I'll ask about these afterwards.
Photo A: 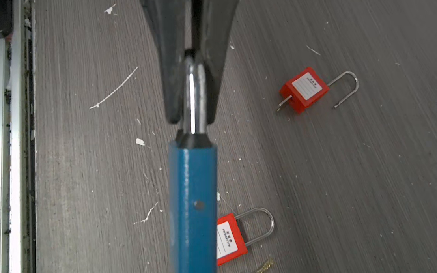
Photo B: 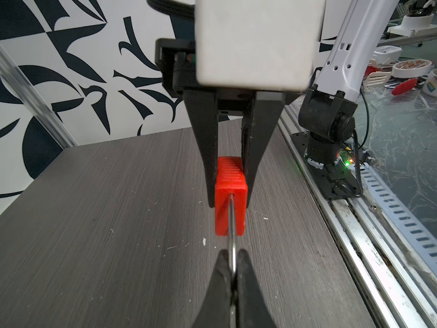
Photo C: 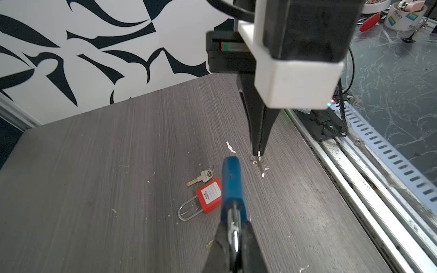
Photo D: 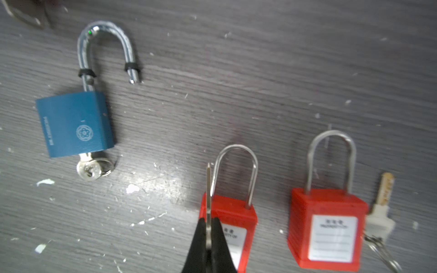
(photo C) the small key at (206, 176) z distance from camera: 35.9 centimeters
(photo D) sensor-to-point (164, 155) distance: 11.9 centimeters
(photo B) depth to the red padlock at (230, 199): 11.2 centimeters
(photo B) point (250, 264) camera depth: 8.3 centimeters
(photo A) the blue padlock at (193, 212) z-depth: 7.6 centimeters
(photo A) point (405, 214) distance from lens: 33.0 centimeters
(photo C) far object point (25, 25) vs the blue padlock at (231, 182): Point (25, 25)
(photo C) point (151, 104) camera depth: 53.6 centimeters
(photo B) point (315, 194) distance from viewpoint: 34.7 centimeters
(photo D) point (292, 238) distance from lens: 11.3 centimeters
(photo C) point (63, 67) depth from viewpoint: 53.7 centimeters
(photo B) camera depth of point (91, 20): 49.0 centimeters
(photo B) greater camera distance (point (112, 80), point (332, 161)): Point (112, 80)
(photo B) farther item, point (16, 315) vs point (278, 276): Point (16, 315)
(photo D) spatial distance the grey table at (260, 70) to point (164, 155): 9.1 centimeters
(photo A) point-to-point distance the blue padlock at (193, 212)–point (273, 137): 27.0 centimeters
